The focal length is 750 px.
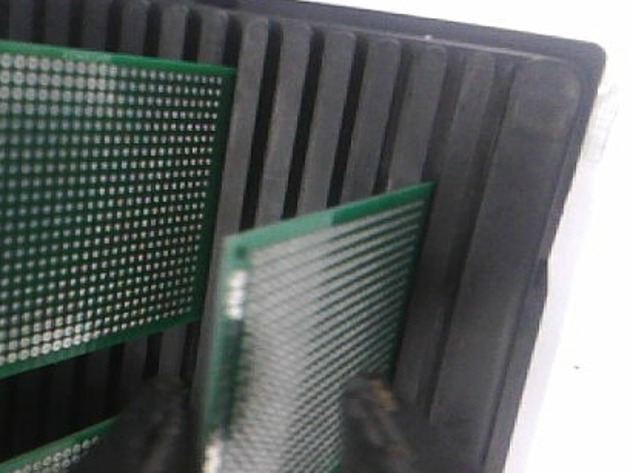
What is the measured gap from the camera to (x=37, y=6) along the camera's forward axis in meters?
0.174

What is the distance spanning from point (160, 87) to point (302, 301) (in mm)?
58

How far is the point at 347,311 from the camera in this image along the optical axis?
0.458 ft

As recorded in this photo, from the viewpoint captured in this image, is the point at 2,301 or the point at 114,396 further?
the point at 114,396

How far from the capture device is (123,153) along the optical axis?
0.482ft

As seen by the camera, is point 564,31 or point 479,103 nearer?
point 479,103

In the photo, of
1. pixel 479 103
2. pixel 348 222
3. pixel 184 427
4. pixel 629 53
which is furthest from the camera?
pixel 629 53

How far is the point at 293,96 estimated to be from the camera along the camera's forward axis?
16.3 centimetres

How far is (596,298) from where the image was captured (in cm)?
18.9

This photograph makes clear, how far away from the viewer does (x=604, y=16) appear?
18.3 cm

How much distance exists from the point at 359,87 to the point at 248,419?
0.081 metres

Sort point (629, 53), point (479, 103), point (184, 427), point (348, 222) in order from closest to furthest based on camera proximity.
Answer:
1. point (184, 427)
2. point (348, 222)
3. point (479, 103)
4. point (629, 53)

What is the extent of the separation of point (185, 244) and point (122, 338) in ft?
0.083

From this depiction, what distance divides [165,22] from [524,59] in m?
0.076

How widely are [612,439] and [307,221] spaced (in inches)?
4.69

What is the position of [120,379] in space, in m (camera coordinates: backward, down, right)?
(-0.187, 0.036, -0.049)

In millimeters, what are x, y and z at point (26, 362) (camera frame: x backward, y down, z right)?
(-139, 24, -54)

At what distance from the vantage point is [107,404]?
19.0 cm

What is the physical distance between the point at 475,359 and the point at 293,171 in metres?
0.057

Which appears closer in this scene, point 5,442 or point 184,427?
point 184,427

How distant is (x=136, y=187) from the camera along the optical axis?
0.497 ft

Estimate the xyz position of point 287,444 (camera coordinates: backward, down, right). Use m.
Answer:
(-0.131, 0.036, -0.005)

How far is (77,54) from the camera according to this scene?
0.132 metres
